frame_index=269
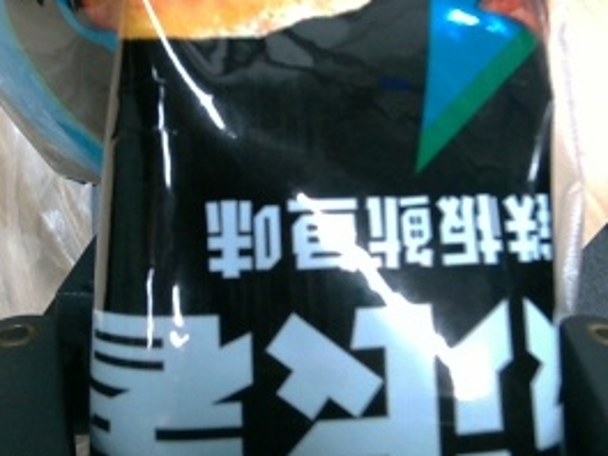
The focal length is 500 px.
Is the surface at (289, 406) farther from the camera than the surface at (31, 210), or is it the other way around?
the surface at (31, 210)

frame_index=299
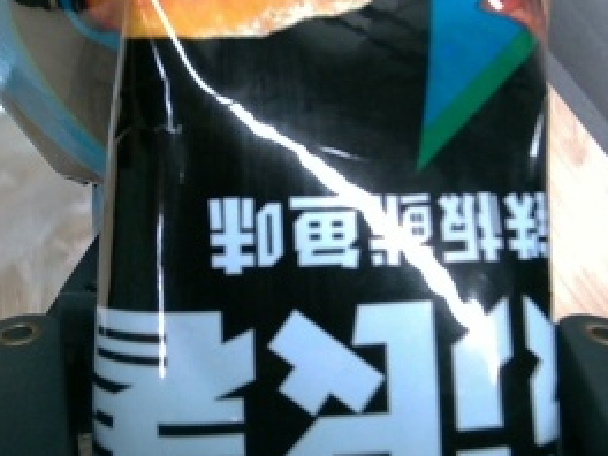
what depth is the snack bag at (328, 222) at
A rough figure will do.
6 centimetres

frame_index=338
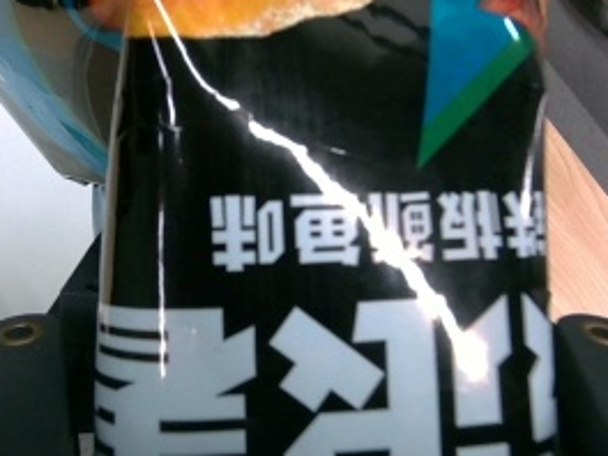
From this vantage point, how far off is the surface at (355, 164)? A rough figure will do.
6 centimetres

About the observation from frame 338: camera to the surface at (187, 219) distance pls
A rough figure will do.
6 centimetres

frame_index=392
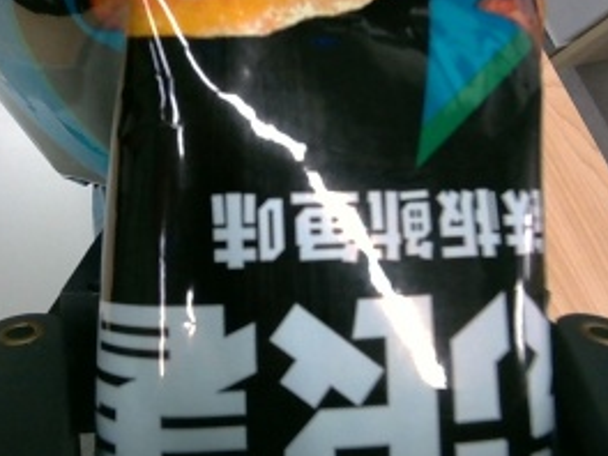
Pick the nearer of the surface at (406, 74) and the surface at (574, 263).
the surface at (406, 74)

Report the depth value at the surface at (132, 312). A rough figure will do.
6 centimetres

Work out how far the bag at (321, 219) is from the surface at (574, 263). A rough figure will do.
35 centimetres

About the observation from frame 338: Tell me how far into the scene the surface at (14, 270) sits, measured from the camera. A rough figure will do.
22 centimetres

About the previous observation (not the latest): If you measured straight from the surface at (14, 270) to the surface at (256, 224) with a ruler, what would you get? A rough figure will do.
21 centimetres

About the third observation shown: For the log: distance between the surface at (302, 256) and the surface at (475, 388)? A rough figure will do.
3 centimetres

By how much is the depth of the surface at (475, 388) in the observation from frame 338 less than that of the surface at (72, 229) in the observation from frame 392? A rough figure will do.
16 centimetres

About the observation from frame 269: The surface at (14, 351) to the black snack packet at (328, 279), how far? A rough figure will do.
5 centimetres

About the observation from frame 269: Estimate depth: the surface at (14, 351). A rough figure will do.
7 centimetres

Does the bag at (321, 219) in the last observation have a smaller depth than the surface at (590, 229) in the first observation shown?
yes

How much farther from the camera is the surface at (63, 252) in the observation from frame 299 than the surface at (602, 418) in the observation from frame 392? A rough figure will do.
16 centimetres

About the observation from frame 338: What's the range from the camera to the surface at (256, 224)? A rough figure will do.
6 centimetres

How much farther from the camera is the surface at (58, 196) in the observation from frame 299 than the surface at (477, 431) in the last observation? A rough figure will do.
15 centimetres

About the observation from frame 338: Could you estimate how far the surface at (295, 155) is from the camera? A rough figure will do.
6 centimetres

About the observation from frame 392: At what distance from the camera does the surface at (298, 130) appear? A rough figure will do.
6 centimetres

